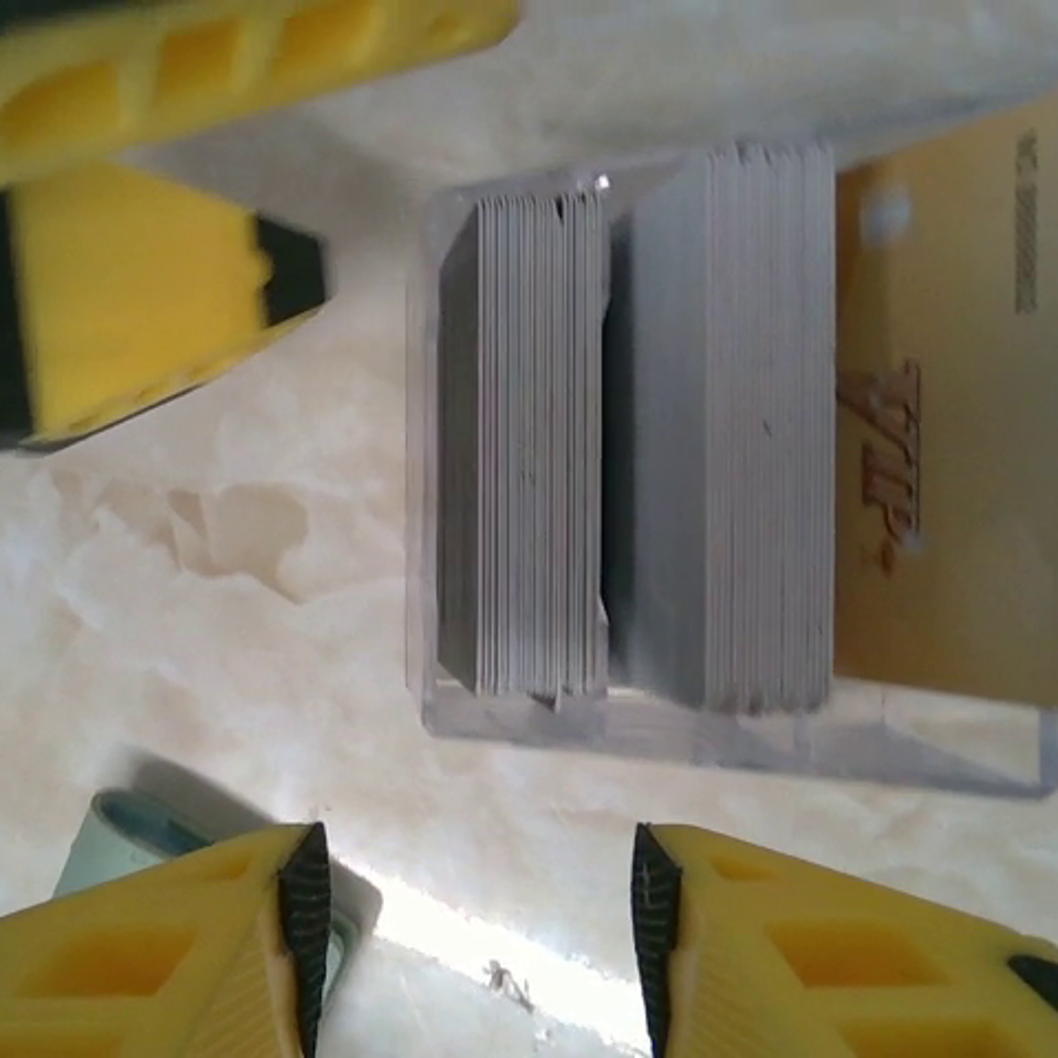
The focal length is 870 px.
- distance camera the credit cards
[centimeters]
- 14 centimetres.
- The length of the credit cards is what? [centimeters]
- 9 centimetres.
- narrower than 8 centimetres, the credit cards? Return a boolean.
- True
